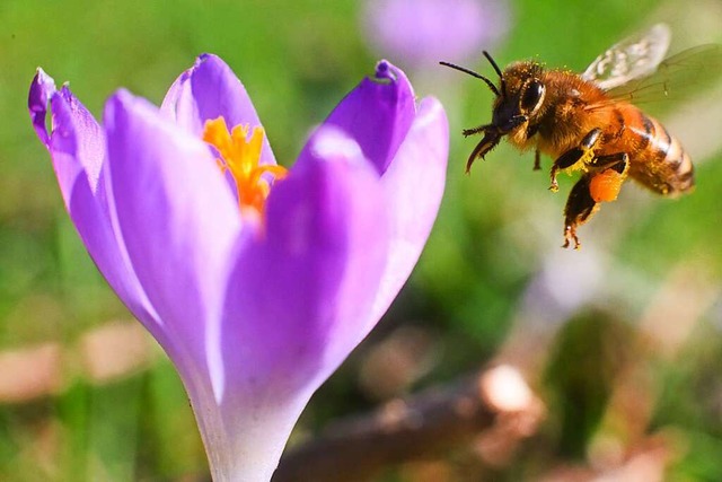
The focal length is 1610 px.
direct distance the spot at pixel (533, 71)–the flying bee located at (596, 121)	0.5 cm
direct distance the spot at pixel (504, 339)–the spot at pixel (151, 404)	3.1 cm
the flying bee located at (596, 121) depth estimate	9.7 cm
the spot at pixel (214, 69) camera distance	8.6 cm
the spot at pixel (533, 71) or the spot at pixel (504, 339) farther away	the spot at pixel (504, 339)
depth at the spot at pixel (151, 404)	12.1 cm
